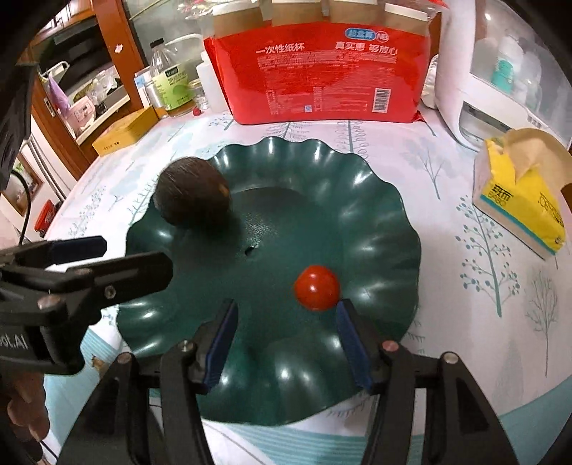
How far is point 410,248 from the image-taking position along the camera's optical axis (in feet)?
0.416

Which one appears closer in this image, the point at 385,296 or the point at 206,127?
the point at 385,296

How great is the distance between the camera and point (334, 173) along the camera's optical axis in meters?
0.183

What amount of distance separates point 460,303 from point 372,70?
260 mm

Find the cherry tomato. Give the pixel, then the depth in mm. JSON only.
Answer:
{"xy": [316, 287], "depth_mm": 120}

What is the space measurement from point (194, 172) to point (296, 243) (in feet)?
0.308

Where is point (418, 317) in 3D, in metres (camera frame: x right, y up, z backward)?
(0.092, -0.049, -0.126)

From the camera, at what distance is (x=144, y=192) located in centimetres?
23.9

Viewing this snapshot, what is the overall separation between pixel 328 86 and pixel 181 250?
0.249m

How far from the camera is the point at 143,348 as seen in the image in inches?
4.65

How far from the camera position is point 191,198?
14.3 centimetres

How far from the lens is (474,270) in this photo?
0.133 m

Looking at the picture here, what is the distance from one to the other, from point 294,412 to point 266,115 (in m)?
0.320

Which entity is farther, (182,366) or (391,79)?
(391,79)

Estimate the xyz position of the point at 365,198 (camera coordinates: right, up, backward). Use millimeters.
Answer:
(63, 38, -163)

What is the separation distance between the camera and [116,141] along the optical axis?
34.2cm

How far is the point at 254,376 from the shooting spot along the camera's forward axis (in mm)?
115

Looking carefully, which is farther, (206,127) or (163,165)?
(206,127)
